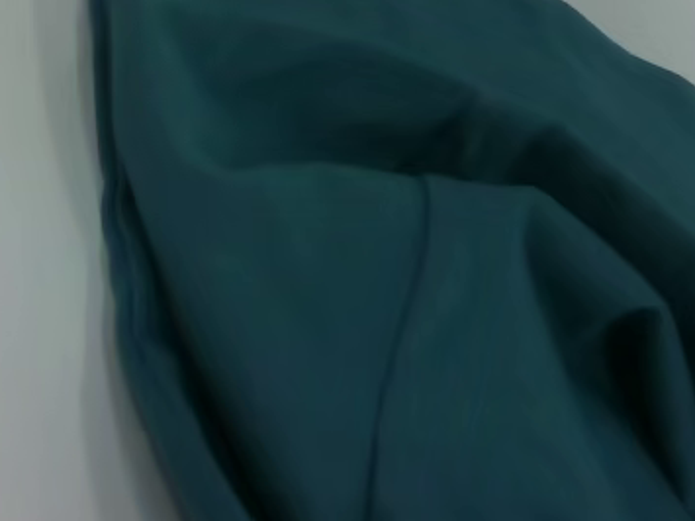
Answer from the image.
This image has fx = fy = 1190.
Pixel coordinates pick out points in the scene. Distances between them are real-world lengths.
Kindly provide the distance between pixel x=55, y=310 and pixel x=613, y=204. 15.5 centimeters.
Which has the larger distance to the camera, pixel x=613, y=204 or pixel x=20, y=102? Pixel x=613, y=204.
Given 50 centimeters, is pixel x=214, y=308 nearer the camera than that? (yes/no) Yes.
What is the distance between pixel x=202, y=457 and pixel x=545, y=253, measured point to point? 13.1 centimeters.
Is pixel x=678, y=206 or pixel x=202, y=457 the nearer one? Pixel x=202, y=457.
what is distance of pixel x=545, y=253 to the camera 31.8 centimeters.
